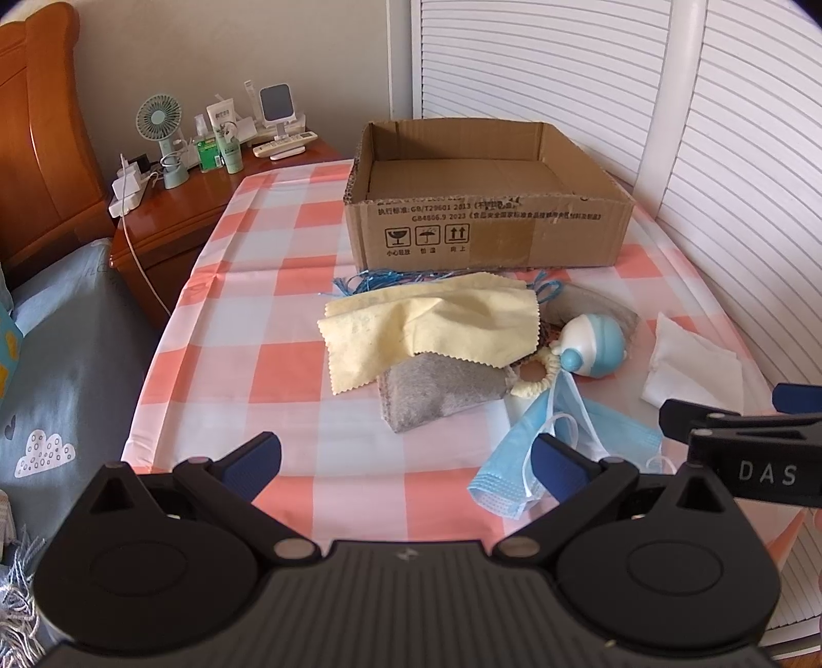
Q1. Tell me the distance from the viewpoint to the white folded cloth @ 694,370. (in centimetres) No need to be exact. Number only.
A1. 24

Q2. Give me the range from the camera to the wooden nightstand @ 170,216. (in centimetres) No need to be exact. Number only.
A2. 57

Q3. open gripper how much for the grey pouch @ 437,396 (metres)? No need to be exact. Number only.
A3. 0.04

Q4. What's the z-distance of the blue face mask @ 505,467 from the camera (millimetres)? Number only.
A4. 195

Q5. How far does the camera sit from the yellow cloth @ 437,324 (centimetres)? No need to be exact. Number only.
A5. 25

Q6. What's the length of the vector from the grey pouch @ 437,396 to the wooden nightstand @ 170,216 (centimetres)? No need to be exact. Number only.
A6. 62

